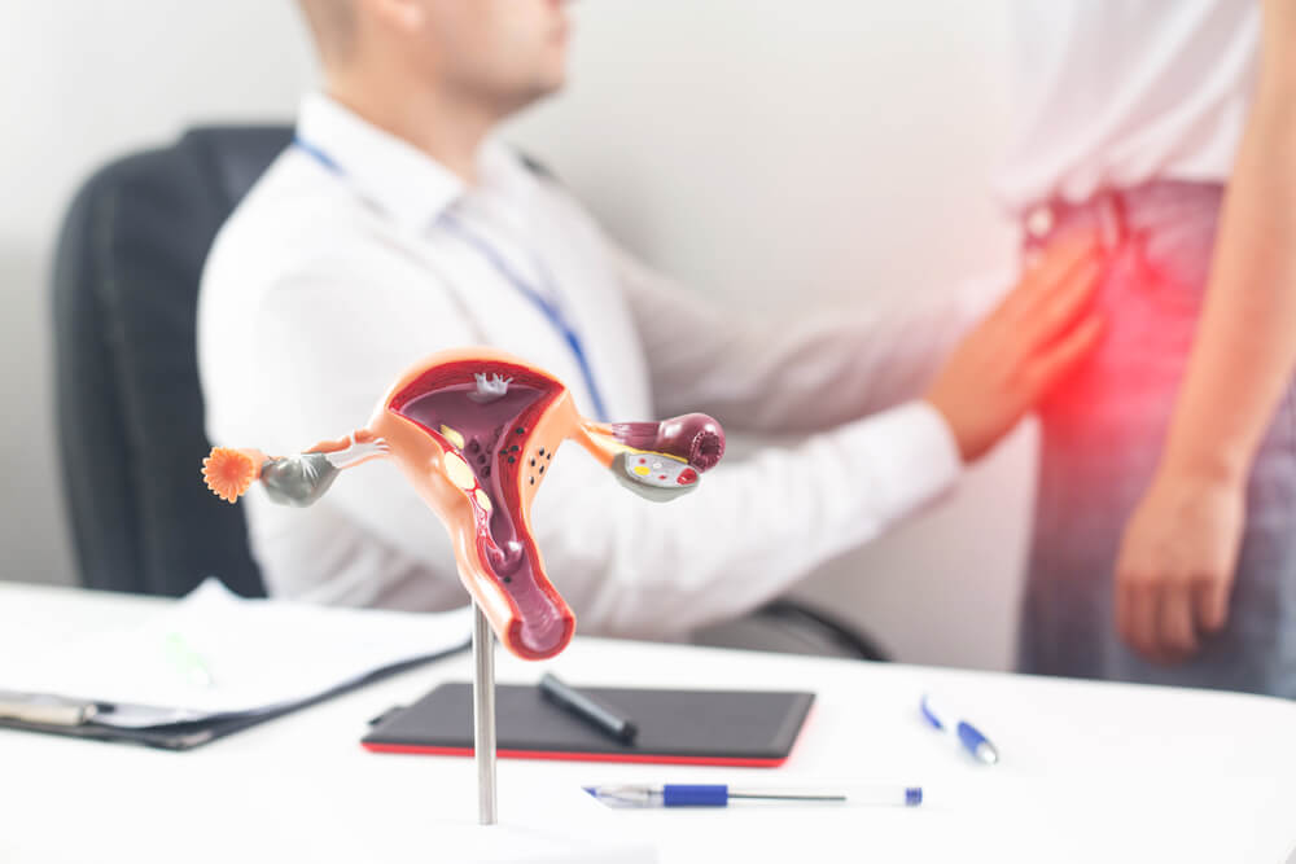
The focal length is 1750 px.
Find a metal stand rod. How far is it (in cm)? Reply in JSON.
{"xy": [484, 715], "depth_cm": 68.3}
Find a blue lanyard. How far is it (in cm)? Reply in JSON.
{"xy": [508, 276], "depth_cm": 125.7}
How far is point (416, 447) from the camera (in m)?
0.670
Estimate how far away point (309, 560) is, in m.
1.236
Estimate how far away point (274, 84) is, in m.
1.464
